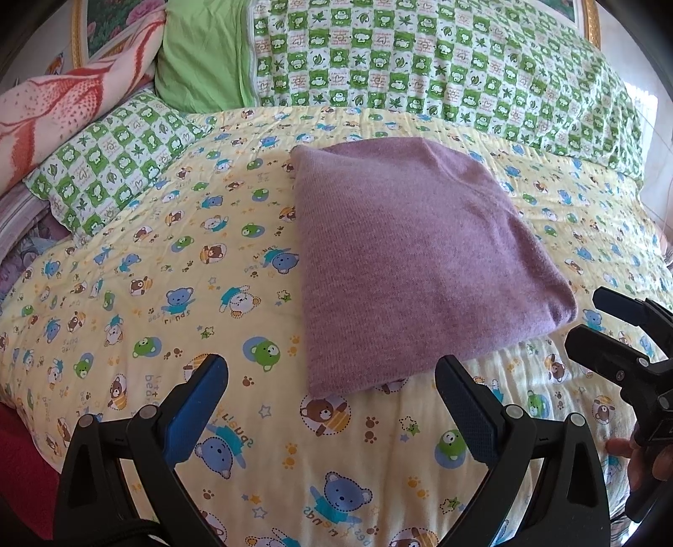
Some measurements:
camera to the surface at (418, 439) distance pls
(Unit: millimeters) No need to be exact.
Maybe 138 mm.

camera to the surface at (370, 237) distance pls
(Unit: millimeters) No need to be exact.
Maybe 184 mm.

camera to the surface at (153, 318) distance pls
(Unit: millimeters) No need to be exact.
Maybe 201 mm.

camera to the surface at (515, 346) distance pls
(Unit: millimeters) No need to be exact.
Maybe 184 mm.

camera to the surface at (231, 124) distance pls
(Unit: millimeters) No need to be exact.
Maybe 451 mm.

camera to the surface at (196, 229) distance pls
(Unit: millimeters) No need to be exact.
Maybe 287 mm.

